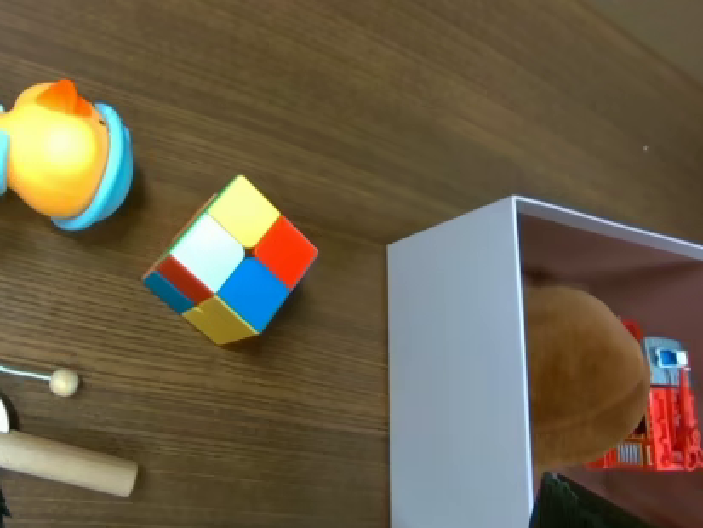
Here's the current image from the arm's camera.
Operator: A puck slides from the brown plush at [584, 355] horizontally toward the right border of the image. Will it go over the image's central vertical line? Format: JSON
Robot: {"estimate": "no"}
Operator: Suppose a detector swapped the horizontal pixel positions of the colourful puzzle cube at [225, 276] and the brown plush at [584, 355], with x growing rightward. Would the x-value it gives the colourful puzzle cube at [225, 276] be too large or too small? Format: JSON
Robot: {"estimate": "too large"}
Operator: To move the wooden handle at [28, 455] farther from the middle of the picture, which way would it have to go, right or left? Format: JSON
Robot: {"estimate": "left"}
